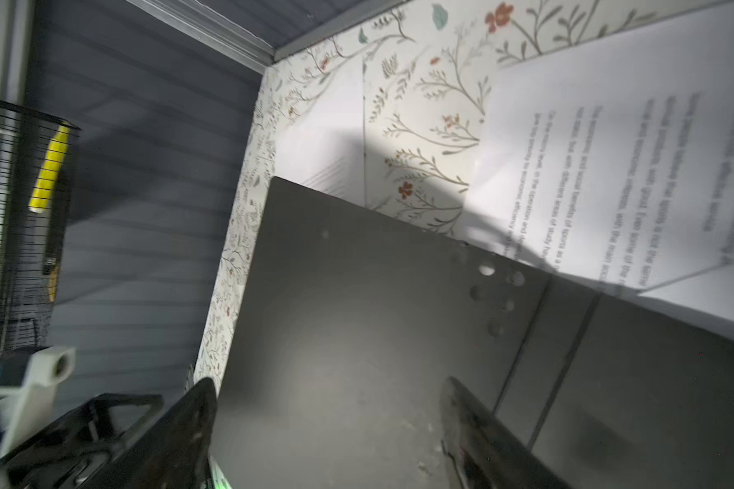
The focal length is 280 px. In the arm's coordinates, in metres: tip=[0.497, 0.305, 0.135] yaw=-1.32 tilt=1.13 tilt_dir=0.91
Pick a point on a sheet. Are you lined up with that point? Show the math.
Sheet: pixel (603, 196)
Going straight down, the gripper lands at: (486, 367)
Error right in the image ≈ 0.069 m
Error up in the image ≈ 0.077 m
Image right, in the arm's axes = (cos(yaw), sin(yaw)) = (cos(-1.32), sin(-1.32)) = (0.248, -0.969)
Image up, in the arm's axes = (-sin(yaw), cos(yaw)) = (0.969, 0.248)
Move = error right * image right + error up * image up = 0.069 * (0.248, -0.969) + 0.077 * (0.969, 0.248) = (0.092, -0.048) m
Target = tip + move = (0.497, 0.305) + (0.092, -0.048) = (0.589, 0.257) m
Length of the move = sqrt(0.092^2 + (-0.048)^2) = 0.104 m
Lined up (within 0.02 m)? 0.104 >= 0.02, so no
